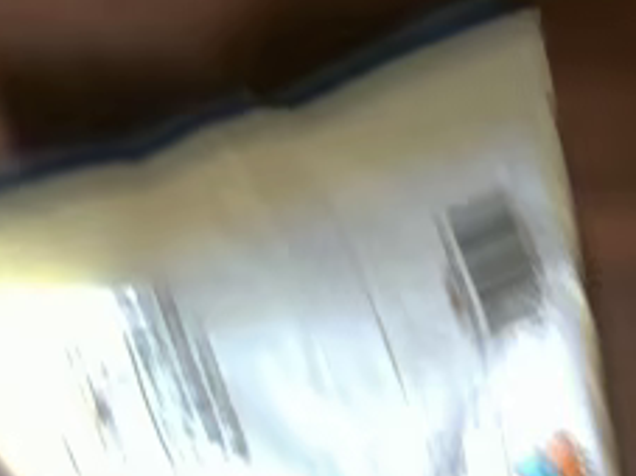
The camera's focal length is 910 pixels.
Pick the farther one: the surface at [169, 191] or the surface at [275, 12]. surface at [275, 12]
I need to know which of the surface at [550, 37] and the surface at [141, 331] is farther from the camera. surface at [550, 37]
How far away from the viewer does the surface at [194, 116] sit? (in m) 0.189
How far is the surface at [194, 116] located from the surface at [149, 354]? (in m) 0.062
